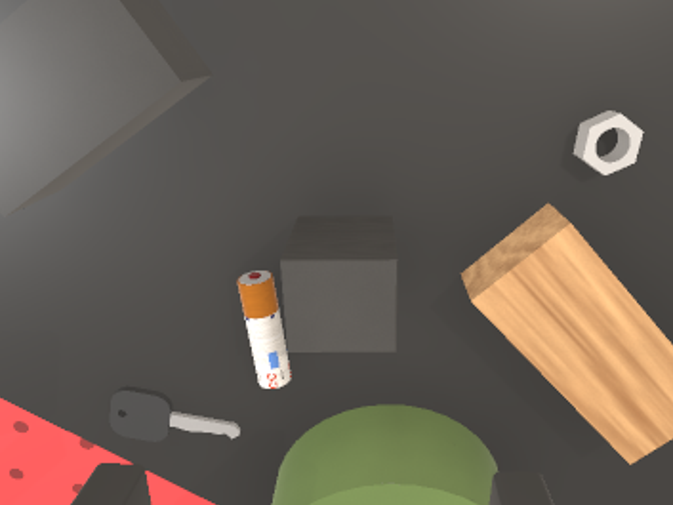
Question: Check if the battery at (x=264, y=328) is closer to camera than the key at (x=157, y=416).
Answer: yes

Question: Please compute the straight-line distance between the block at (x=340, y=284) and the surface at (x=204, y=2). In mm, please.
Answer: approx. 107 millimeters

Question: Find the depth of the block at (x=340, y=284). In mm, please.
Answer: approx. 171 millimeters

